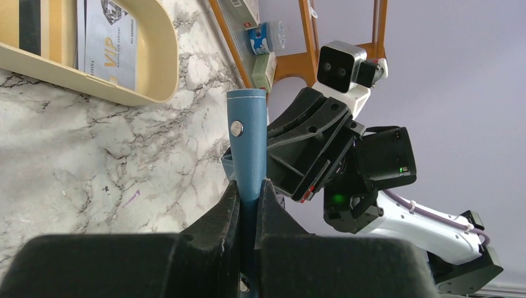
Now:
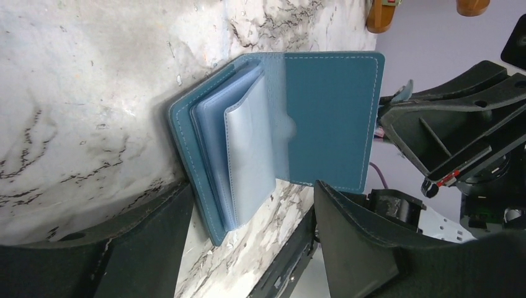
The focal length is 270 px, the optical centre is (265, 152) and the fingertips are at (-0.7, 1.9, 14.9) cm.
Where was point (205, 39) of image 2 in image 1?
[82, 163]
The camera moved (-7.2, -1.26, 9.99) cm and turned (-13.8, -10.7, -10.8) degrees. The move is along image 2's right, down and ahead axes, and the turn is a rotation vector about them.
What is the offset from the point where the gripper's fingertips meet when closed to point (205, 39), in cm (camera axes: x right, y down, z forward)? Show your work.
Match in image 1: (82, 163)
Lens distortion: small
Without the rotation = (82, 163) rotated by (13.8, 10.7, 10.8) degrees = (150, 72)
Shift in x = 150 − 205 = -55 px
Pixels from centre = 150 − 265 = -115 px
Depth = (focal length × move right − pixels from centre × move ahead) / shift = (270 × (-7.2) − (-115) × 9.99) / (-55) = (-1944 − (-1148.85)) / (-55) = -795.15 / (-55) = 14.5 cm
Right of the camera = (x − centre x) × depth / focal length = (205 − 265) × 14.5 / 270 = -3.2 cm
Down from the camera = (y − centre y) × depth / focal length = (39 − 152) × 14.5 / 270 = -6.1 cm
From the fingertips = (right, down, depth) − fingertips = (-3.2, -6.1, 14.5) − (-0.7, 1.9, 14.9) = (-2.5, -8.0, -0.4) cm
Between the fingers? no
